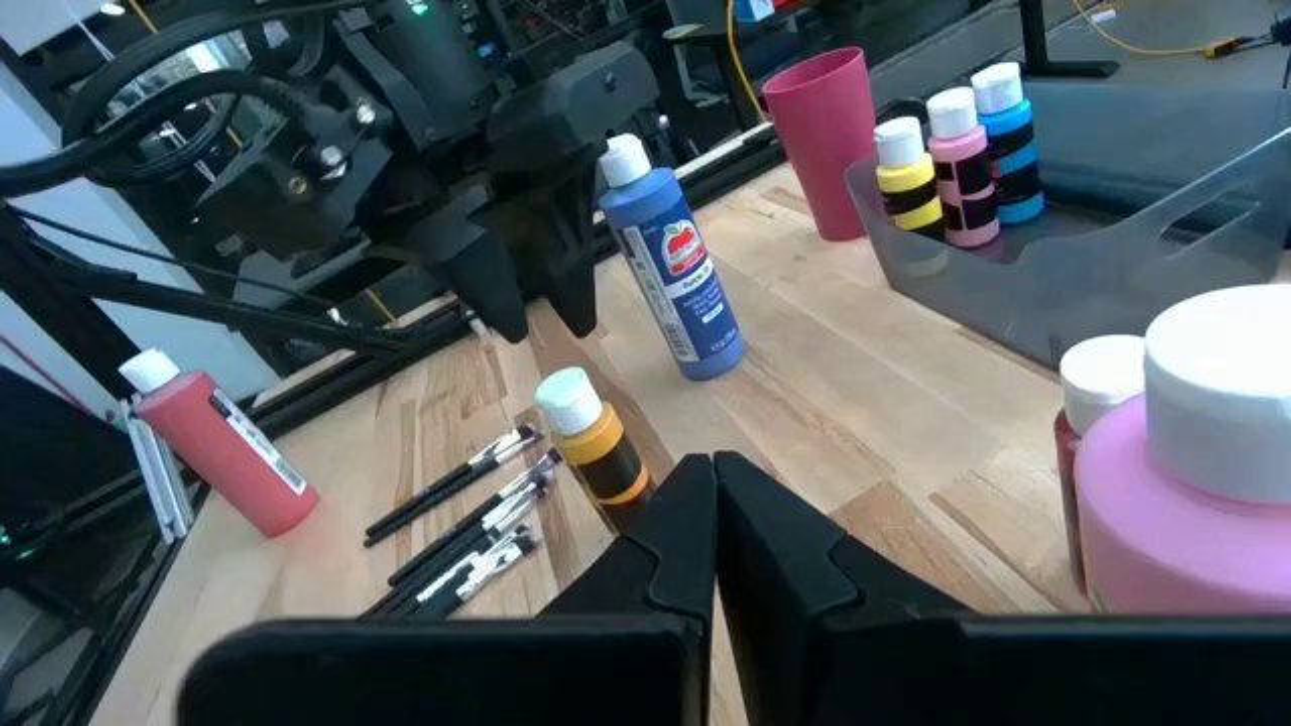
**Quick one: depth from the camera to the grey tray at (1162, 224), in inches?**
The grey tray at (1162, 224) appears at a camera distance of 10.6 in.

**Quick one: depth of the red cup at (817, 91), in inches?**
The red cup at (817, 91) appears at a camera distance of 18.1 in.

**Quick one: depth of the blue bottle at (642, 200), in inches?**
The blue bottle at (642, 200) appears at a camera distance of 15.1 in.

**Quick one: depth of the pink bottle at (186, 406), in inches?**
The pink bottle at (186, 406) appears at a camera distance of 18.0 in.

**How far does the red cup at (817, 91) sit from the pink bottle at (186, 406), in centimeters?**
The pink bottle at (186, 406) and the red cup at (817, 91) sit about 49.8 cm from each other.

